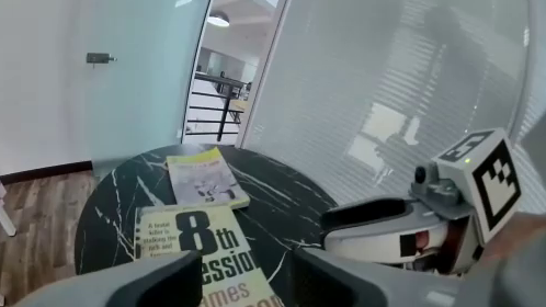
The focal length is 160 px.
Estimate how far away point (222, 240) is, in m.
0.244
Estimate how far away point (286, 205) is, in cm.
48.8
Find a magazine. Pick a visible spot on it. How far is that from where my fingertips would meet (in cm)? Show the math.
Where the fingertips would meet: at (261, 249), depth ≈ 11.0 cm
Magazine: at (201, 178), depth ≈ 46.3 cm
Forward = object depth - fingertip depth = 46.3 - 11.0 = 35.3 cm
Right of the fingertips ≈ -14.7 cm
Down from the fingertips ≈ -3.9 cm
Distance = √(forward² + right² + down²) = √(35.3² + (-14.7)² + (-3.9)²) = 38.4 cm
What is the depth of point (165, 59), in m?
1.262
